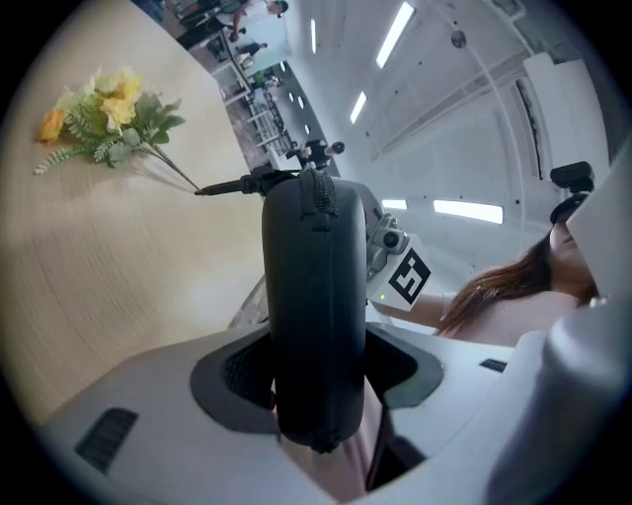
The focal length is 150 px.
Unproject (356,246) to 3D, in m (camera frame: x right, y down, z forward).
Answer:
(0.021, -0.003, 0.079)

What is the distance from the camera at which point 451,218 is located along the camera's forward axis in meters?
2.399

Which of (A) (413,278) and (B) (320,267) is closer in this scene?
(B) (320,267)

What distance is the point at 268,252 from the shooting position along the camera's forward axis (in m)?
0.077

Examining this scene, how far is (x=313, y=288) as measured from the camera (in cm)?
7.2

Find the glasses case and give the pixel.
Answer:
[311,266]

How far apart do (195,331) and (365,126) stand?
17.602 ft

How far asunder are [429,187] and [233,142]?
3.621 meters

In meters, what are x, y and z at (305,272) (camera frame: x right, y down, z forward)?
(-0.006, 0.011, 0.072)

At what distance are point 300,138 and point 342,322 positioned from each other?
5.426m

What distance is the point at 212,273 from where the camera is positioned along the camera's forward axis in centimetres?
25.5

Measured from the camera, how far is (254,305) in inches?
13.72

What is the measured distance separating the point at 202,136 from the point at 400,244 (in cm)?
57.5

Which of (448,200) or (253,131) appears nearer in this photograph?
(448,200)

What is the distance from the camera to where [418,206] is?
3266 mm

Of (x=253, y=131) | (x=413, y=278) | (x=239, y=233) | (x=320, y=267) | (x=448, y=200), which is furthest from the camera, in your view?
(x=253, y=131)

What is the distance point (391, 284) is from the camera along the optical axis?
15.4 centimetres

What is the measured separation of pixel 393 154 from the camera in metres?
3.214
